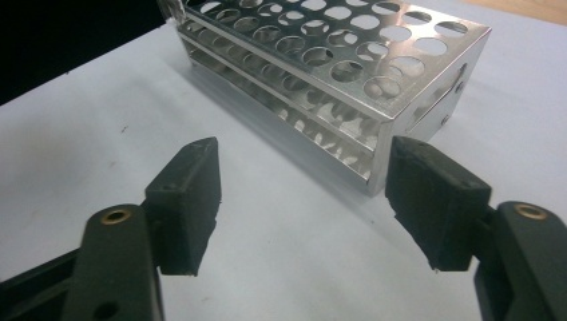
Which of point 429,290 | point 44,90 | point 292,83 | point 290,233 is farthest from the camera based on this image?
point 44,90

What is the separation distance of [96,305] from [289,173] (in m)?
0.174

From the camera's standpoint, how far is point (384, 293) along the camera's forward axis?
16.0 centimetres

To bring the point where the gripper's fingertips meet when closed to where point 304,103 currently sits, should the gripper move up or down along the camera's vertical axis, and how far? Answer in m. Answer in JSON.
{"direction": "up", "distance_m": 0.045}

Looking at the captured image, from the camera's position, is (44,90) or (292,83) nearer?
(292,83)

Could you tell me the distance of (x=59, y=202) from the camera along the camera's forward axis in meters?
0.226

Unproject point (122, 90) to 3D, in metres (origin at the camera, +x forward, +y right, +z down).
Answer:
(0.307, -0.171, -0.074)

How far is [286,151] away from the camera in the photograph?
0.230 meters

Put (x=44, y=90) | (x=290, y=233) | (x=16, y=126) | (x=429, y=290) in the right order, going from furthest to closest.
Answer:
(x=44, y=90), (x=16, y=126), (x=290, y=233), (x=429, y=290)

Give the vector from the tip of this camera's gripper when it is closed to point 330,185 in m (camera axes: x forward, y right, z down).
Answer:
(0.094, 0.025, 0.011)

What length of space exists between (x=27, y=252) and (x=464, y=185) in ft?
0.876

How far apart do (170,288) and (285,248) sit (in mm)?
74

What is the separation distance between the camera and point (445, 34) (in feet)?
0.571

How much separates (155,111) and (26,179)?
0.120m

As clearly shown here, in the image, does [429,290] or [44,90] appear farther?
[44,90]

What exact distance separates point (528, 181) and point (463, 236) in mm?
162

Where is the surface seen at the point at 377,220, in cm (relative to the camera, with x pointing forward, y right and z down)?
(18.6, 6.1, 3.8)

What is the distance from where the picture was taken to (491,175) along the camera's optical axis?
7.64 inches

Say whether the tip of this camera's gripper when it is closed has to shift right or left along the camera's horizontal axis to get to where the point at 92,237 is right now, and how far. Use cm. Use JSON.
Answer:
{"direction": "left", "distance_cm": 5.0}

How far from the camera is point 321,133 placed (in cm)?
20.3

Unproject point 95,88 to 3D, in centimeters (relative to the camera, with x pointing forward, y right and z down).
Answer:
(31.4, -20.4, -7.8)

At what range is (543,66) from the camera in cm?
24.8

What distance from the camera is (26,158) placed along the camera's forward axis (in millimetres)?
260

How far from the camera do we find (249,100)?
0.893 feet

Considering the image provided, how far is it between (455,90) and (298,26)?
4.48 inches

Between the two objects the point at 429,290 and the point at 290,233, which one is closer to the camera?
the point at 429,290

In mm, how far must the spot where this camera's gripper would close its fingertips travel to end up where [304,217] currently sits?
88
